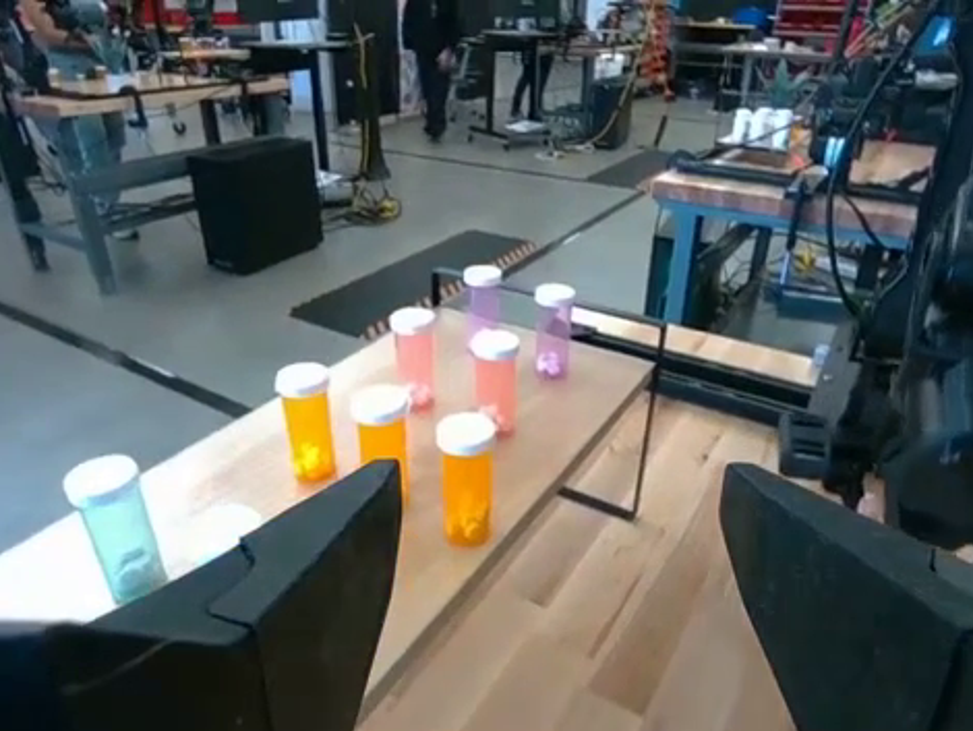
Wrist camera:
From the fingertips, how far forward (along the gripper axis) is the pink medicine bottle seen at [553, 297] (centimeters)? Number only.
34.2
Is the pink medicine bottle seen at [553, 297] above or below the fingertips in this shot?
Above
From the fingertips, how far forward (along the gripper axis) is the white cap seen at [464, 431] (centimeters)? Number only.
18.1
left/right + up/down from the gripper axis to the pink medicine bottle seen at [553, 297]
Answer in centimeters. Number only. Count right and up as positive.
(1.5, -4.6)
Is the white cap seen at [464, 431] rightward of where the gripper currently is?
No
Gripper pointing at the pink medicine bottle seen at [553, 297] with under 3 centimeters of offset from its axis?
No
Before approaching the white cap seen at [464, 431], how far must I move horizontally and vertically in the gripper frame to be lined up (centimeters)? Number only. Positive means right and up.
(-3.3, -7.1)
